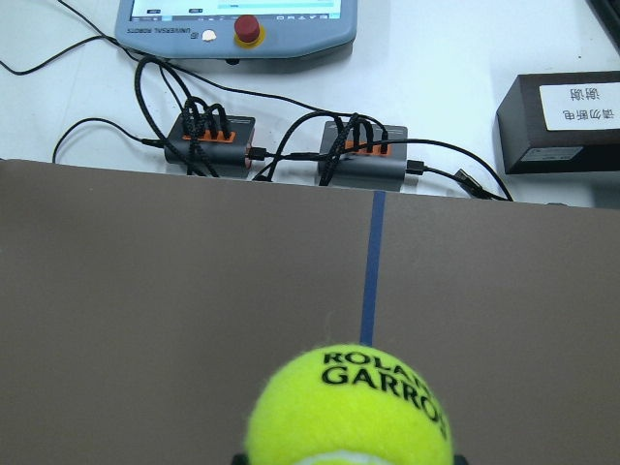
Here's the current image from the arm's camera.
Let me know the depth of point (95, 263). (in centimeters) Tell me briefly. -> Point (95, 263) is at a depth of 39.4 cm.
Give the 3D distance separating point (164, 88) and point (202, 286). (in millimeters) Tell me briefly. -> From point (164, 88) to point (202, 286) it is 299 mm.
